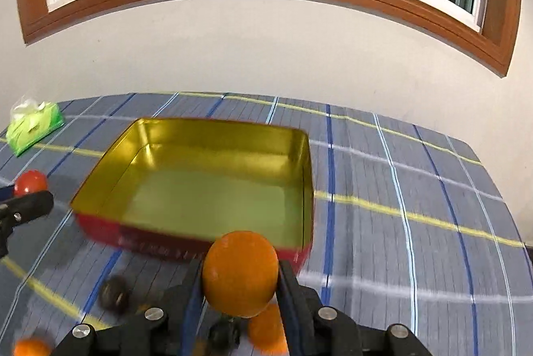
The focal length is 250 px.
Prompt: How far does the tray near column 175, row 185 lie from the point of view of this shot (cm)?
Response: about 29.5 centimetres

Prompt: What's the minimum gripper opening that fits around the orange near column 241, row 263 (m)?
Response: about 0.032 metres

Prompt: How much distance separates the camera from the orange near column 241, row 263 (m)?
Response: about 0.100 metres

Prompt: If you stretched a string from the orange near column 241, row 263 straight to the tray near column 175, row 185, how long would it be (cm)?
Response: about 21.5 centimetres

